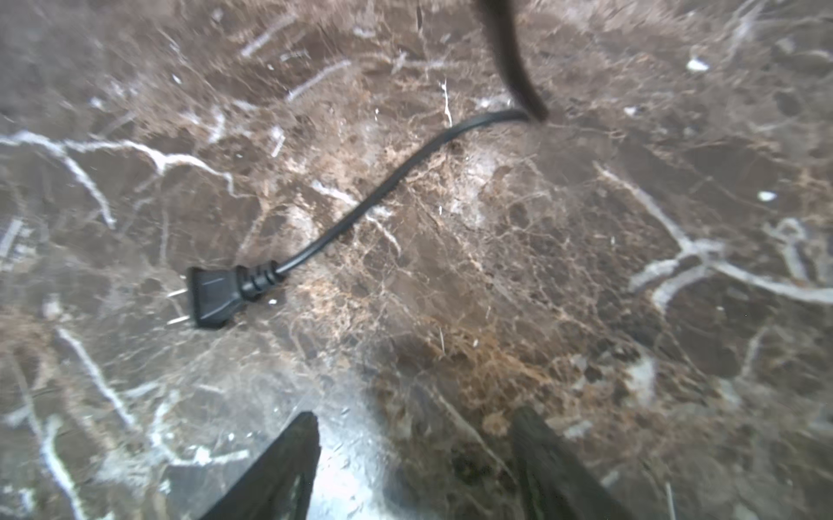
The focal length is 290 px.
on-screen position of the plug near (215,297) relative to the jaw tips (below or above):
above
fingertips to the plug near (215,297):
110 mm
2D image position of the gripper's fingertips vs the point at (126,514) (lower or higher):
higher
